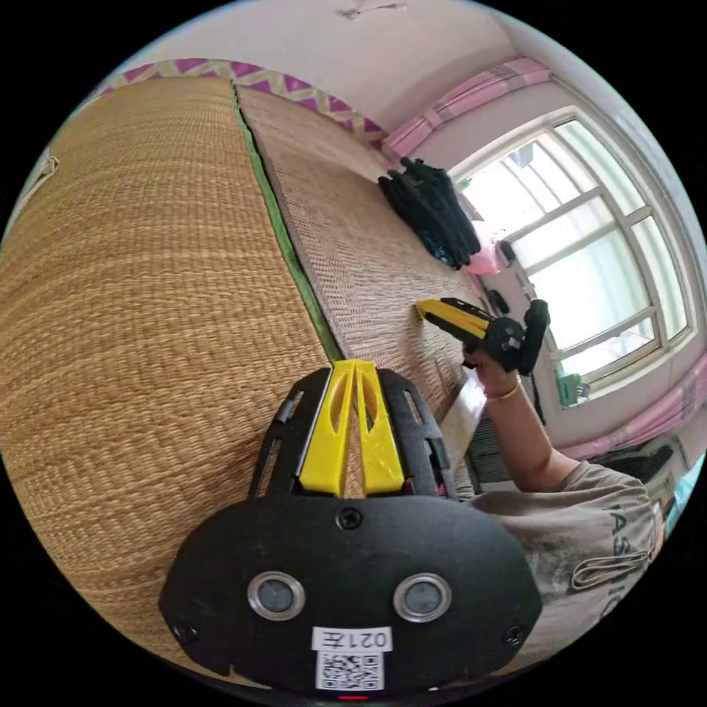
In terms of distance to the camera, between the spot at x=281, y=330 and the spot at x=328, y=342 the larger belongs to the spot at x=328, y=342.
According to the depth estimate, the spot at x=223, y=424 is 15.1cm from the camera.
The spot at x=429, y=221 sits 70.8cm from the camera.
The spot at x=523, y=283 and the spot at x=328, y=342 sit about 208.2cm from each other.
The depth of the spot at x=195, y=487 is 11.4cm.
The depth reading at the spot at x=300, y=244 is 29.1cm.
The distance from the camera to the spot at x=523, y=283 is 145.9cm.
